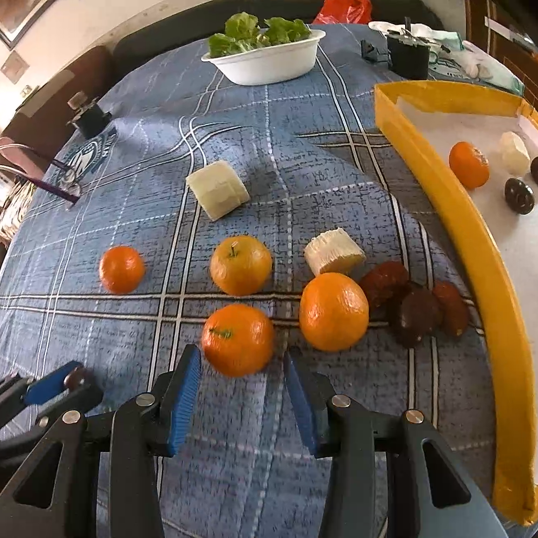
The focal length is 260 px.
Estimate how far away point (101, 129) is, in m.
0.34
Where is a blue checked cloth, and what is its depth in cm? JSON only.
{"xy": [314, 163], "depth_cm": 14.5}
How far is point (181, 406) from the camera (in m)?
0.08
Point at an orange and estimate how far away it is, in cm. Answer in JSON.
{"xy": [332, 305], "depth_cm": 10.5}
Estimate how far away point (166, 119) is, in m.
0.23
